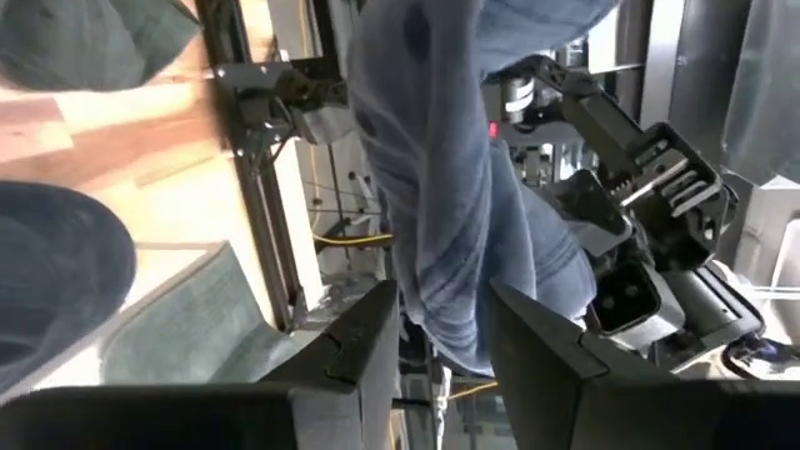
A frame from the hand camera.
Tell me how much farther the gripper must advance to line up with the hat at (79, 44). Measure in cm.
27.7
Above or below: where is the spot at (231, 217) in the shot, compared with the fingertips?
above
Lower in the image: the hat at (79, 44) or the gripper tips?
the gripper tips
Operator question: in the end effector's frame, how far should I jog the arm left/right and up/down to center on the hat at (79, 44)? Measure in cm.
left 29.1 and up 8.0
